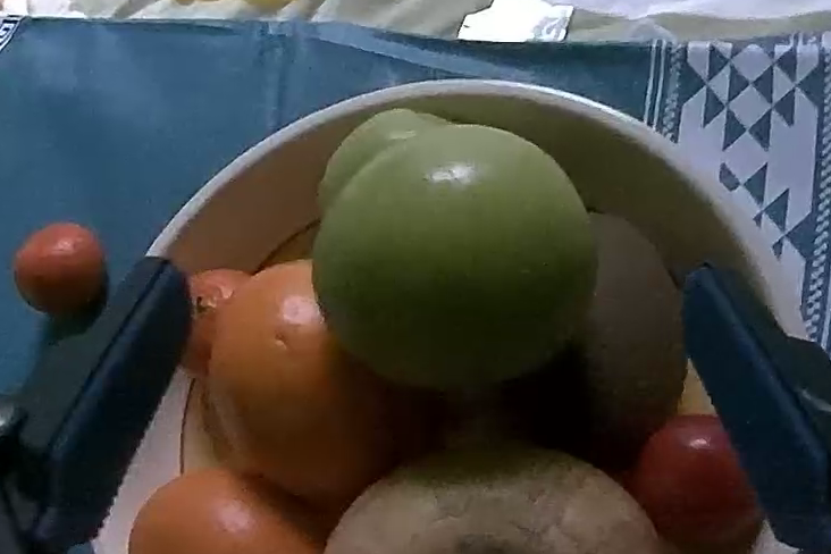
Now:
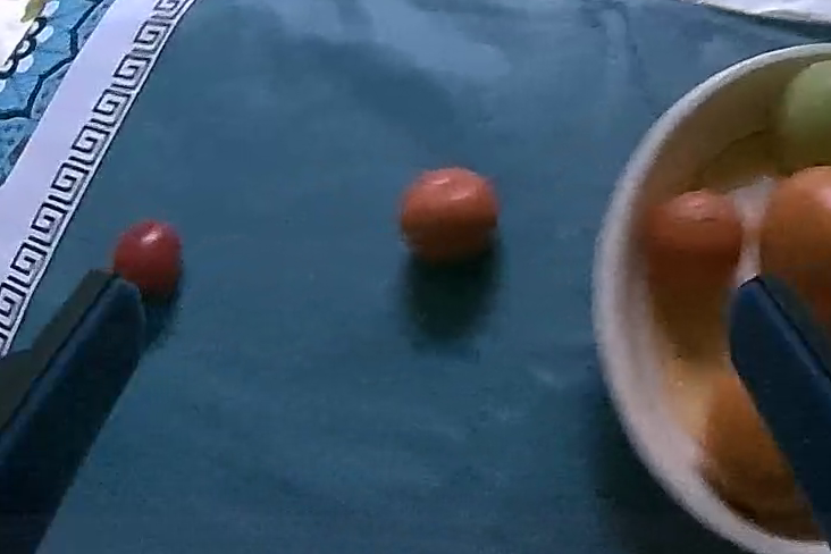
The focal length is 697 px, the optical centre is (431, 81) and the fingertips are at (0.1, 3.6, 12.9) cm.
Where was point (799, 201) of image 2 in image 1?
[255, 307]
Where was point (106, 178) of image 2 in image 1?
out of view
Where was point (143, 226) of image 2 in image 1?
out of view
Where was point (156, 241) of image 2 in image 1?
out of view
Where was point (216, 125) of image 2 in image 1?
out of view
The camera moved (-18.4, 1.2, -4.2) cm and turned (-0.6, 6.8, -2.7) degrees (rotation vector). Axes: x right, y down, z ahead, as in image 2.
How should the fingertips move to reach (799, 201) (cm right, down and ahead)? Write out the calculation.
Match in image 1: (255, 307)
Lens distortion: too large to triangulate
Depth: about 19.7 cm
Right of the camera: about 11.7 cm
Down from the camera: about 3.8 cm
Offset = (right, down, depth) - fingertips = (11.7, 3.8, 19.7) - (0.1, 3.6, 12.9) = (11.6, 0.2, 6.8) cm
Is that point where the fingertips would close? no
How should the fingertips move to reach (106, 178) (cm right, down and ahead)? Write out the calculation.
Match in image 1: out of view, so can't triangulate
Depth: about 33.0 cm
Right of the camera: about -16.8 cm
Down from the camera: about 5.0 cm
Offset = (right, down, depth) - fingertips = (-16.8, 5.0, 33.0) - (0.1, 3.6, 12.9) = (-16.9, 1.4, 20.1) cm
Is that point where the fingertips would close? no
